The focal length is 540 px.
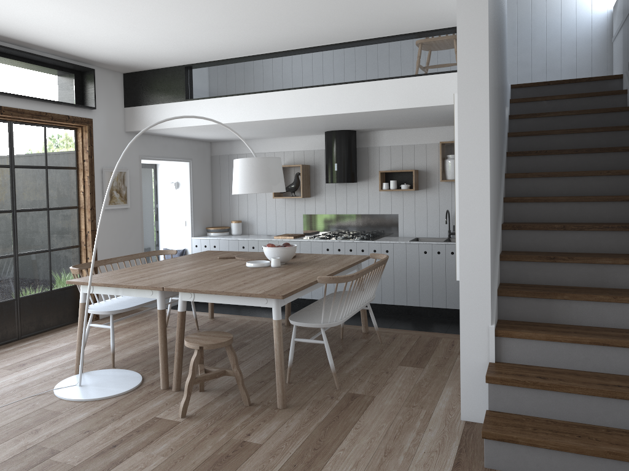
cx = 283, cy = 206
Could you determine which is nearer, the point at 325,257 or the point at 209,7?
the point at 209,7

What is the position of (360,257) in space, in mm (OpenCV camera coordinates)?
(731, 488, 5140)

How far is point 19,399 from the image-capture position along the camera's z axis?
379 centimetres

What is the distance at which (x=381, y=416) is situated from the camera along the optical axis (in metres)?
3.36

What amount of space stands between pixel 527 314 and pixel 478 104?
135 centimetres

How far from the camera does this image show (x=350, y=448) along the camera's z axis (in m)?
2.97

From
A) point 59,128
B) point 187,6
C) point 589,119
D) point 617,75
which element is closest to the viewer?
point 187,6

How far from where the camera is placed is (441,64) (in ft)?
16.5

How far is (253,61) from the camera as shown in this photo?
230 inches

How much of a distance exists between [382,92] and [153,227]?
13.7 feet

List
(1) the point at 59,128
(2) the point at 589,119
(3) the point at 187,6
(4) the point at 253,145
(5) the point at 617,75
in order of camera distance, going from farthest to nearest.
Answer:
(4) the point at 253,145 > (1) the point at 59,128 > (5) the point at 617,75 > (2) the point at 589,119 > (3) the point at 187,6

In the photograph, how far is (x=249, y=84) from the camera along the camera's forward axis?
5.87 m

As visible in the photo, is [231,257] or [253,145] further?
[253,145]

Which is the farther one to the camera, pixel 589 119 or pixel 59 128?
pixel 59 128

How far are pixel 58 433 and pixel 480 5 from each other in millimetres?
3533

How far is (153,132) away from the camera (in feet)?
21.8

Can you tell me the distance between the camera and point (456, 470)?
107 inches

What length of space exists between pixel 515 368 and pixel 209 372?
188 cm

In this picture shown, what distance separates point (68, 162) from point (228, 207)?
9.04 ft

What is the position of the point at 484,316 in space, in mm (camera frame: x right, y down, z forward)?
(1190, 649, 3204)

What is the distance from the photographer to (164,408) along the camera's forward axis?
3.58m

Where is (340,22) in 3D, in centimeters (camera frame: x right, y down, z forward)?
(49, -159, 467)

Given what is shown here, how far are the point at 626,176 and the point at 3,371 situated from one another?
5.08 m
